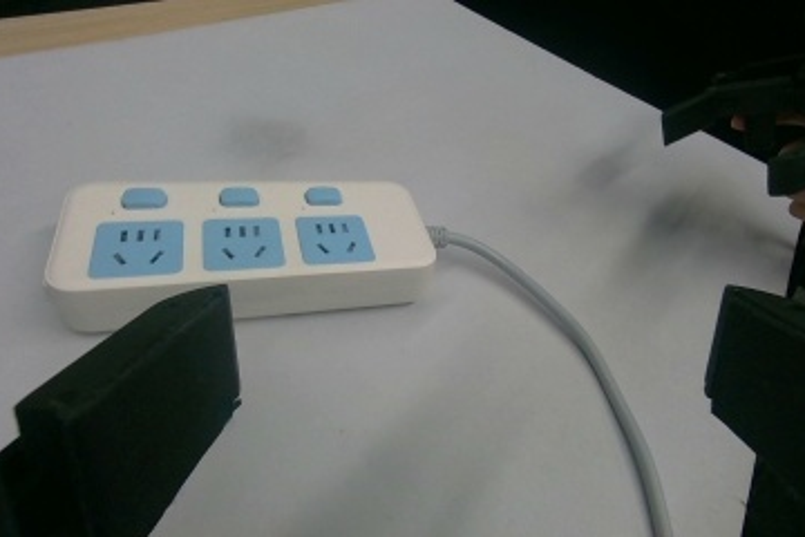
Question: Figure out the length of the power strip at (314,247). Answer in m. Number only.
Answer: 0.166

